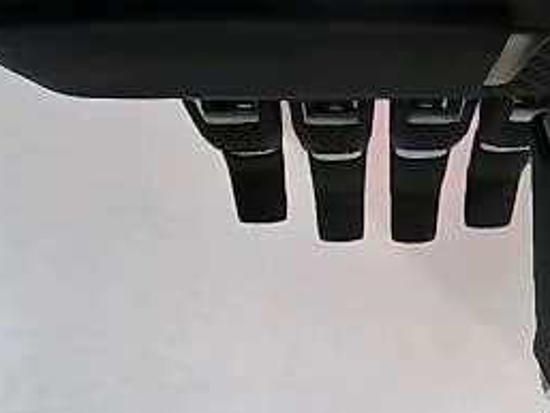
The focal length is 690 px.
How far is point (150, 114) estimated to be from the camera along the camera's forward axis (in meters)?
0.896

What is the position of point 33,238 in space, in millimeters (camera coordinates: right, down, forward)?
(-235, 35, 730)

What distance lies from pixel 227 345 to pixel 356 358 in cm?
15.3

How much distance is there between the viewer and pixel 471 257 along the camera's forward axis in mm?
968

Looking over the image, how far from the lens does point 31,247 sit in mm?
722

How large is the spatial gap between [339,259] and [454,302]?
0.566 ft

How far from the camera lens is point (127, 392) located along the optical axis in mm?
663

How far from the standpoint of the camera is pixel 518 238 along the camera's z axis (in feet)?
3.390

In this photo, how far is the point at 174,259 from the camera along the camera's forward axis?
2.541 feet

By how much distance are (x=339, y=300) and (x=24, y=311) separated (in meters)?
0.339

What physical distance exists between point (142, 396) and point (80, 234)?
0.187 metres

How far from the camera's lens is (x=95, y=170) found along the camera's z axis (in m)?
0.811

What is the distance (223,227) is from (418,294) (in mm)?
265

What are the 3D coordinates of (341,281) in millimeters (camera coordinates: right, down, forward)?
(81, 93, 847)

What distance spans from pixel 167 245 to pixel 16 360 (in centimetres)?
20.0

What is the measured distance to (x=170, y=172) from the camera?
0.849 m

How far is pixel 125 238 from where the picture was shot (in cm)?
76.8

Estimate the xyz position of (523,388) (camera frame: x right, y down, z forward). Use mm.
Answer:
(320, 236, 848)
